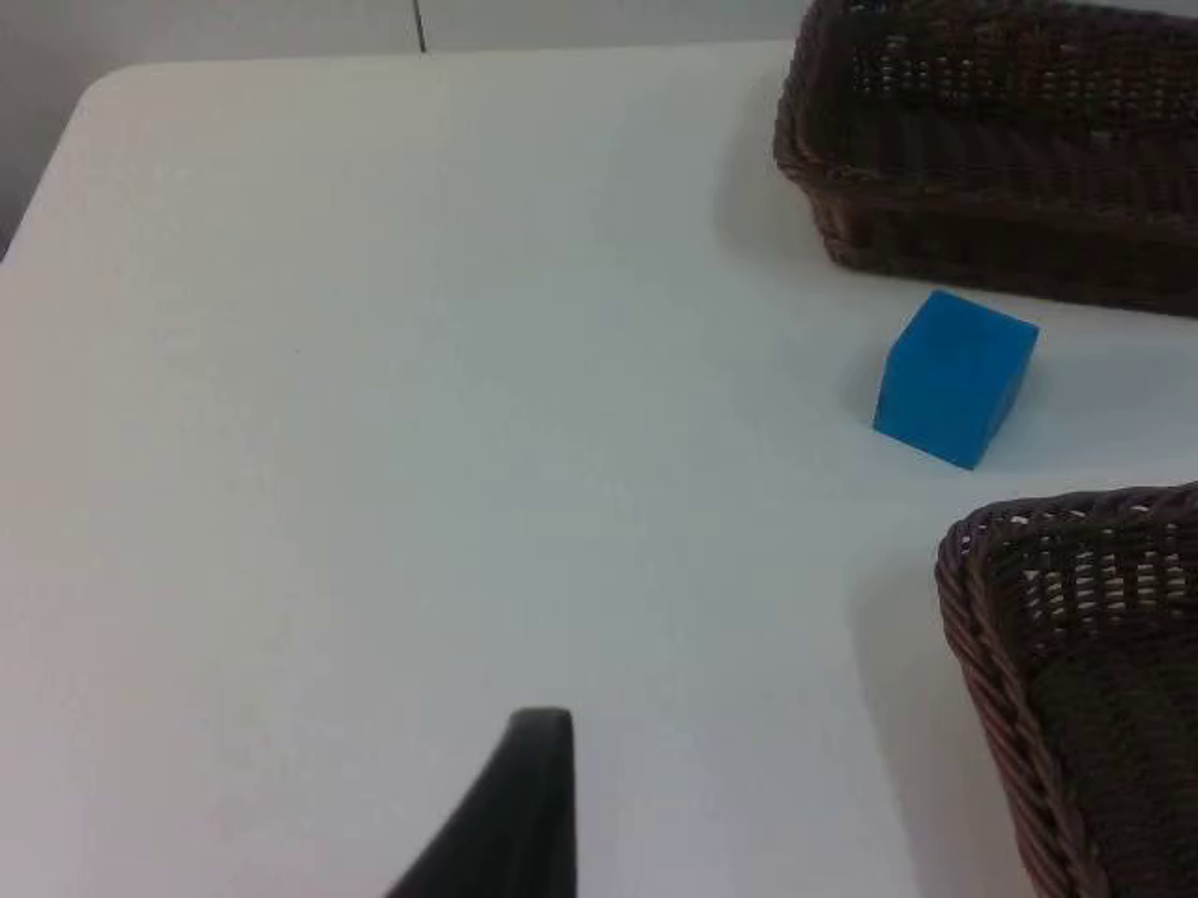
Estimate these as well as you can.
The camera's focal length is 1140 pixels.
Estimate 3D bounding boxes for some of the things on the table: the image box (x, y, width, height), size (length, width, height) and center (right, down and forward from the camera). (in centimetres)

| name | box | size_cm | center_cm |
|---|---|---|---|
| blue cube | [874, 290, 165, 180] | [5.2, 5.0, 4.9] | [15.7, -2.7, 51.1] |

